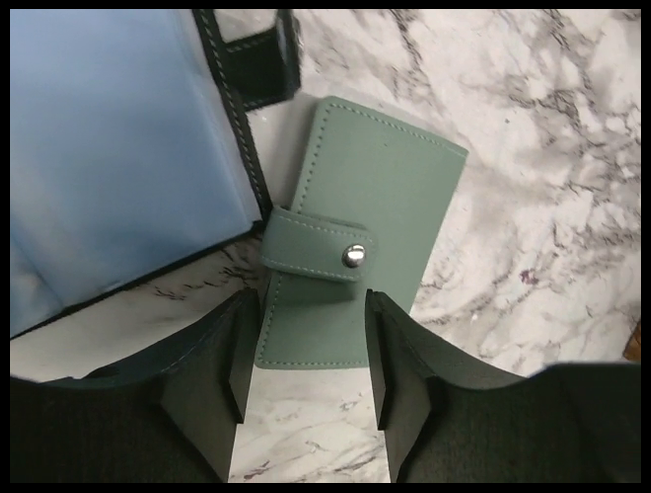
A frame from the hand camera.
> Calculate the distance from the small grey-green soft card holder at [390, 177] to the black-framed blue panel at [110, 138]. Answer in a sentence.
Between the small grey-green soft card holder at [390, 177] and the black-framed blue panel at [110, 138], the distance is 3.7 inches.
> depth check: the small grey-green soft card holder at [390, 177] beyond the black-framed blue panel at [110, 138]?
Yep
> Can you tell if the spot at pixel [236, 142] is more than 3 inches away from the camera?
Yep
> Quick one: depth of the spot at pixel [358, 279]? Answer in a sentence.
The distance between the camera and the spot at pixel [358, 279] comes out to 6.0 inches.
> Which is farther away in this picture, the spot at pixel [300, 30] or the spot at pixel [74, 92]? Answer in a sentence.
For the spot at pixel [300, 30] versus the spot at pixel [74, 92], the deeper object is the spot at pixel [300, 30].
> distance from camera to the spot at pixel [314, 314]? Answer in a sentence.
The spot at pixel [314, 314] has a depth from the camera of 6.1 inches.
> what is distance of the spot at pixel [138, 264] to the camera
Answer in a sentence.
The distance between the camera and the spot at pixel [138, 264] comes out to 4.9 inches.
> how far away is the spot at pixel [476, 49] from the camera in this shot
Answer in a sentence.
From the viewpoint of this photo, the spot at pixel [476, 49] is 6.6 inches away.
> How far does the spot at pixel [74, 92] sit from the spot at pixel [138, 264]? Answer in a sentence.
Measured point to point, the spot at pixel [138, 264] and the spot at pixel [74, 92] are 2.0 inches apart.
